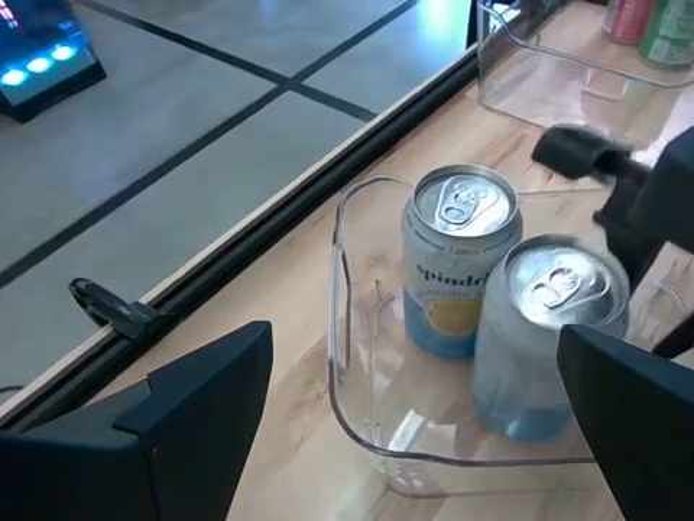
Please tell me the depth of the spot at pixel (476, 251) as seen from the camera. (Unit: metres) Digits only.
0.230
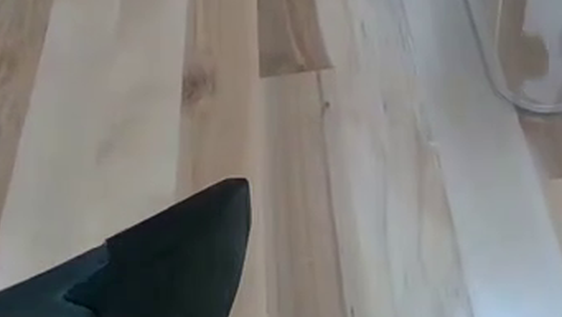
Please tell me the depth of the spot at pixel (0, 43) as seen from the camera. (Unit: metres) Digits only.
0.352
